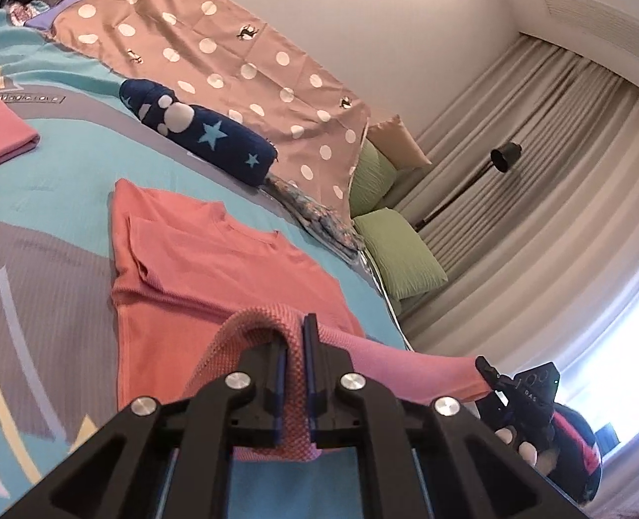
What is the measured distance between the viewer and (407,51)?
1.393 meters

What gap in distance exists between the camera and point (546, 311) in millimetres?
1116

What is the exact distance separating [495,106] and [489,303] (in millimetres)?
1190

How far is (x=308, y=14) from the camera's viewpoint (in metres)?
1.098

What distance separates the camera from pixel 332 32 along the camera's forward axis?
1.200 m

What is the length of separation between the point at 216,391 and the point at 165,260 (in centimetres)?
24.7

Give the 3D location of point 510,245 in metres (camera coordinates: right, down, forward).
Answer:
(0.955, -0.057, 1.304)

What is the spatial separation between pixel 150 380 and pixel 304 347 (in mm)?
158

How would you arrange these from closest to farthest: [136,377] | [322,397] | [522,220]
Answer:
[322,397] → [136,377] → [522,220]

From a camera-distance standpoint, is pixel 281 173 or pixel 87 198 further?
pixel 281 173

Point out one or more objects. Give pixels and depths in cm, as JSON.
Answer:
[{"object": "navy star-patterned roll", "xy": [199, 137], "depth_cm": 52.0}, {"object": "polka-dot cloth", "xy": [219, 38], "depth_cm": 91.7}, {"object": "salmon-pink small shirt", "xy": [214, 256], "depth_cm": 35.2}]

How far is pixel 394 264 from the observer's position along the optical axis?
4.474ft

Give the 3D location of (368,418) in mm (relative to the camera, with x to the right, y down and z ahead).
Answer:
(12, 38, 65)

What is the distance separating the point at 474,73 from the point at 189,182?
2073 millimetres

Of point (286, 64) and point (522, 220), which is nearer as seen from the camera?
point (286, 64)

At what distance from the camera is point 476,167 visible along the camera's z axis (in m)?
1.529

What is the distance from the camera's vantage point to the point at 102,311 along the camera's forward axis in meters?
0.196

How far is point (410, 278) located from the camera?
131.0 cm
